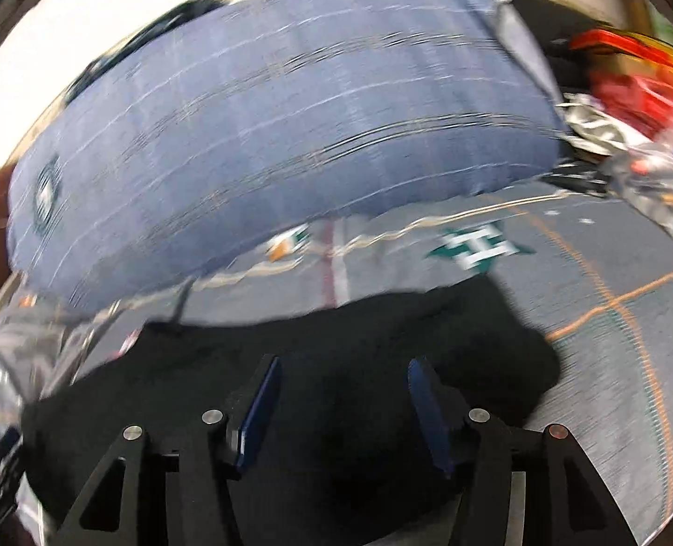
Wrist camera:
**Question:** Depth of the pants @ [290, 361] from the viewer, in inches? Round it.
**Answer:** The depth is 7 inches.

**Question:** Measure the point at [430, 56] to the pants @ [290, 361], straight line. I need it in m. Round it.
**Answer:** I'd say 0.46 meters.

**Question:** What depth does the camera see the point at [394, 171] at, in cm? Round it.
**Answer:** Roughly 39 centimeters.

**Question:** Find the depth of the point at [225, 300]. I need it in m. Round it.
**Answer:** About 0.31 meters from the camera.

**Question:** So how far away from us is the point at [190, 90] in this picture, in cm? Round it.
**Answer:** Looks like 33 centimeters.

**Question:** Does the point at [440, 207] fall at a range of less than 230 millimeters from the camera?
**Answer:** No.

